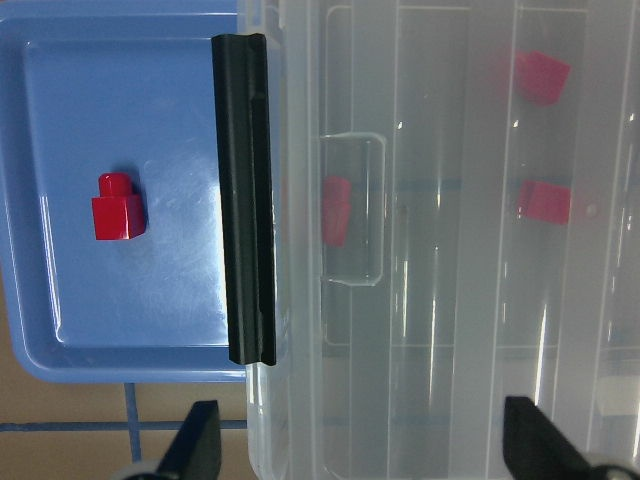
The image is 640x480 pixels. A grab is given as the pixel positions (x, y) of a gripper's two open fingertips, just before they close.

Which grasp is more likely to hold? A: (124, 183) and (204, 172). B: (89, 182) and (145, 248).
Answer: B

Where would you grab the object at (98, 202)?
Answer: [[85, 219], [163, 208]]

